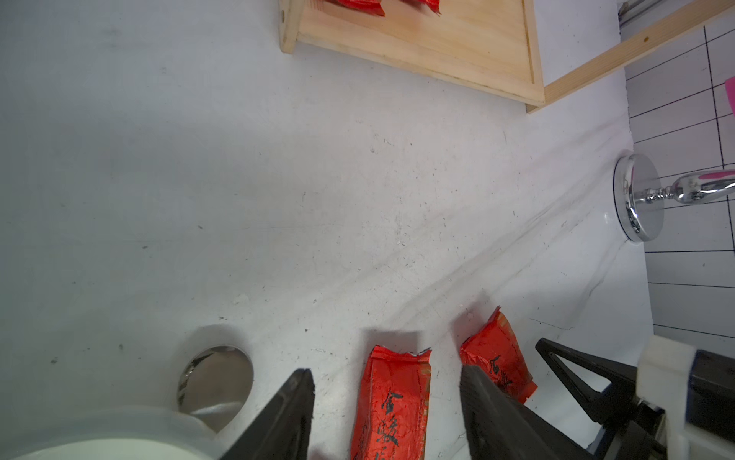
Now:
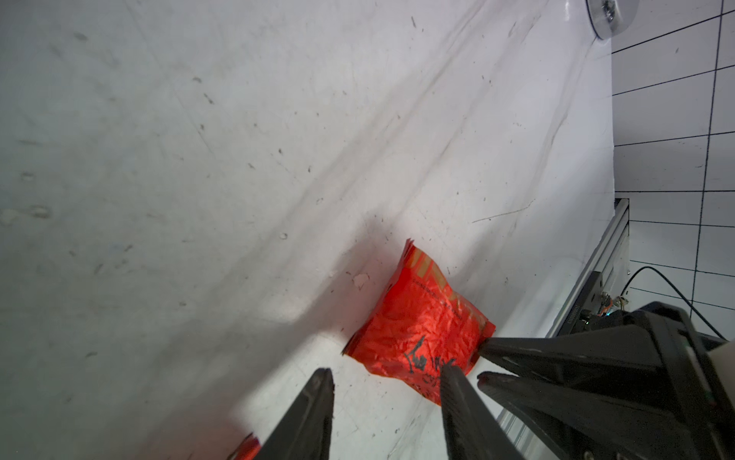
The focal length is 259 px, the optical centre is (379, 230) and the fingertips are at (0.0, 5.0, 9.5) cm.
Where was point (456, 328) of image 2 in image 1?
[516, 363]
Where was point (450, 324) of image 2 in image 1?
[513, 358]
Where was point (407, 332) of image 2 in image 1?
[491, 346]
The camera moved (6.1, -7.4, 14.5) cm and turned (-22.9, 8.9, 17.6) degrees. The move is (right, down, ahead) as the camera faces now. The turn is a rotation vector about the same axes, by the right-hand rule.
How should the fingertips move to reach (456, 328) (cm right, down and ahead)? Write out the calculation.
In image 1: (516, 363)
Lens distortion: small
Without the rotation = (516, 363) rotated by (22.9, -8.9, -17.6) degrees = (474, 212)
Shift in y = 212 - 328 = -116 px
Pixels from centre = 212 - 230 = -18 px
Depth = (focal length * move down - pixels from centre * move ahead) / shift = (259 * (-7.4) - (-18) * 14.5) / (-116) = (-1916.6 - (-261)) / (-116) = -1655.6 / (-116) = 14.3 cm
Right of the camera: about 4.3 cm
Down from the camera: about 5.1 cm
Offset = (right, down, depth) - fingertips = (4.3, 5.1, 14.3) - (0.0, 5.0, 9.5) = (4.3, 0.1, 4.8) cm
Is that point where the fingertips would close? no
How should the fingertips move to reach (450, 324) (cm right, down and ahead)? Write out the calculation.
In image 1: (513, 358)
Lens distortion: small
Without the rotation = (513, 358) rotated by (22.9, -8.9, -17.6) degrees = (471, 209)
Shift in y = 209 - 324 = -115 px
Pixels from centre = 209 - 230 = -21 px
Depth = (focal length * move down - pixels from centre * move ahead) / shift = (259 * (-7.4) - (-21) * 14.5) / (-115) = (-1916.6 - (-304.5)) / (-115) = -1612.1 / (-115) = 14.0 cm
Right of the camera: about 3.9 cm
Down from the camera: about 4.8 cm
Offset = (right, down, depth) - fingertips = (3.9, 4.8, 14.0) - (0.0, 5.0, 9.5) = (3.9, -0.2, 4.5) cm
Is that point where the fingertips would close? no
